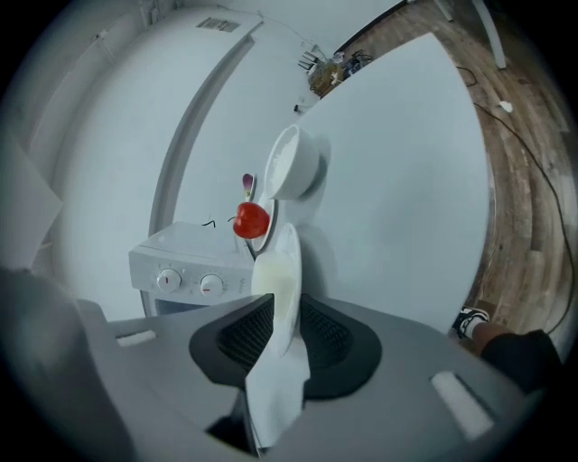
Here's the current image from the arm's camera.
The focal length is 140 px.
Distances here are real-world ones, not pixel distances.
1. Measure the point at (x=175, y=196) to the point at (x=222, y=168), straight line.
Close to 52.3cm.
2. Distance of the point at (x=226, y=175) relative to the point at (x=261, y=105)?
~94.8cm
3. what's the real distance the point at (x=272, y=178) to the point at (x=397, y=287)
About 20.6cm.
4. In this picture, how far from the camera is the point at (x=261, y=105)?
It's 123.2cm away.
5. For this image, determine the depth of the point at (x=272, y=178).
It's about 20.9cm away.
6. The point at (x=222, y=168) closer than 60cm to the lens? (yes/no)
No.
7. How far from the camera would you say the point at (x=175, y=196) is?
104.9cm.
